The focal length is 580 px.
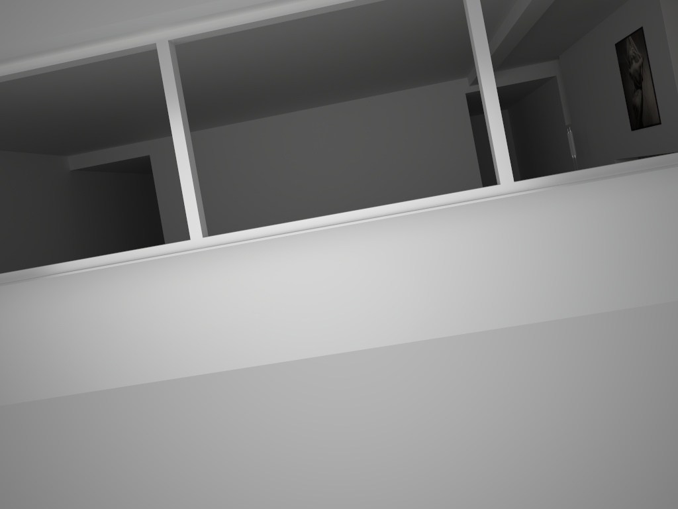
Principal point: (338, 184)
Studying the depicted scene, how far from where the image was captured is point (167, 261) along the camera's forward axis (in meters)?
4.03

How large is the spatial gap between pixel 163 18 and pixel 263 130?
17.7ft

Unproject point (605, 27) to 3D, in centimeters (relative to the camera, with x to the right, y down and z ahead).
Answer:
(310, -182, 678)

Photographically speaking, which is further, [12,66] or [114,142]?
[114,142]

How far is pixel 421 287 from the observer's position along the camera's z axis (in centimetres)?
385

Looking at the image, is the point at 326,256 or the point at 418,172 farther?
the point at 418,172

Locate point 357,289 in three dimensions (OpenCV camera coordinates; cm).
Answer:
(13, 70, 390)

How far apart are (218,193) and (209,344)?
569cm

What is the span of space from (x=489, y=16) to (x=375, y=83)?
2.66m

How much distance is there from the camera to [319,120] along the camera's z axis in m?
9.34

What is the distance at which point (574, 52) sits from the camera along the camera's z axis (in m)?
7.98

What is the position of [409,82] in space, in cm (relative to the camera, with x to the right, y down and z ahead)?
(104, -150, 860)

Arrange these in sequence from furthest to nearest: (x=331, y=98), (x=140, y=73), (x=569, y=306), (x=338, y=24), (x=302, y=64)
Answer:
(x=331, y=98), (x=302, y=64), (x=140, y=73), (x=338, y=24), (x=569, y=306)

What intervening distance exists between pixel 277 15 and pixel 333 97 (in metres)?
5.11

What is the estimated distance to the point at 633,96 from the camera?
6365mm

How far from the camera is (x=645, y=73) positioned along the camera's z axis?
599cm

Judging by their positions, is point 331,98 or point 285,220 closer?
point 331,98

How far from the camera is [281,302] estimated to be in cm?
395

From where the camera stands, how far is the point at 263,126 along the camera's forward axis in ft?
30.9

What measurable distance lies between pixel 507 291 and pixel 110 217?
880 cm

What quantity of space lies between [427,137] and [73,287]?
6.20 m

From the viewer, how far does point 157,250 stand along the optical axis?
146 inches

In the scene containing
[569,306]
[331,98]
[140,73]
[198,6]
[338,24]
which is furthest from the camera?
[331,98]
